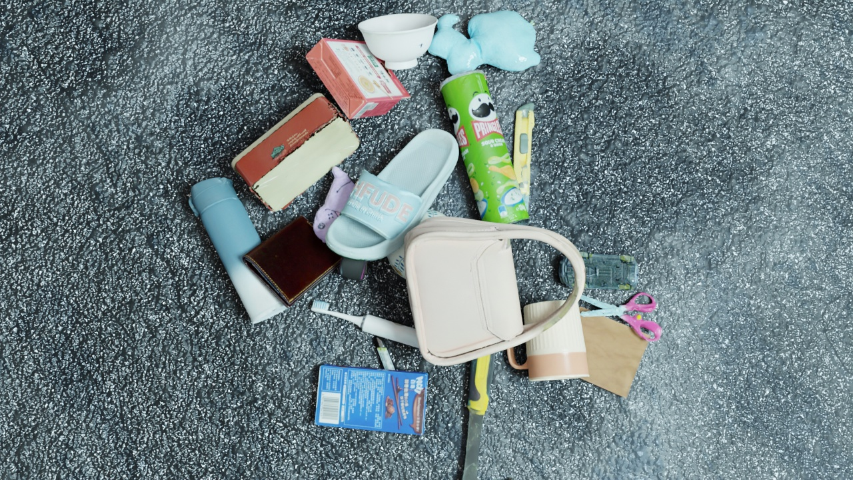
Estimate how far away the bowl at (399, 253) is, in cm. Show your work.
Edges: (433, 209), (394, 271)
Physical span ≈ 10.8 cm
Span in pixels = √((433 - 394)² + (271 - 209)²) = 73 px
Focal length ≈ 610 px
Depth = focal length · physical span / span in pixels = 610 · 10.8 / 73 = 90.2 cm
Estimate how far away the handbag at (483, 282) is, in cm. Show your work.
Edges: (406, 284), (584, 284)
Physical span ≈ 23.7 cm
Span in pixels = 584 - 406 = 178 px
Depth = focal length · physical span / span in pixels = 610 · 23.7 / 178 = 81.2 cm
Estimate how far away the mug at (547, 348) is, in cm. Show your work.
Edges: (507, 350), (586, 350)
Physical span ≈ 11.3 cm
Span in pixels = 586 - 507 = 79 px
Depth = focal length · physical span / span in pixels = 610 · 11.3 / 79 = 87.3 cm
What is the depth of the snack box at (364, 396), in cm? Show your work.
Edges: (317, 393), (425, 404)
Physical span ≈ 15.6 cm
Span in pixels = √((425 - 317)² + (404 - 393)²) = 109 px
Depth = focal length · physical span / span in pixels = 610 · 15.6 / 109 = 87.3 cm
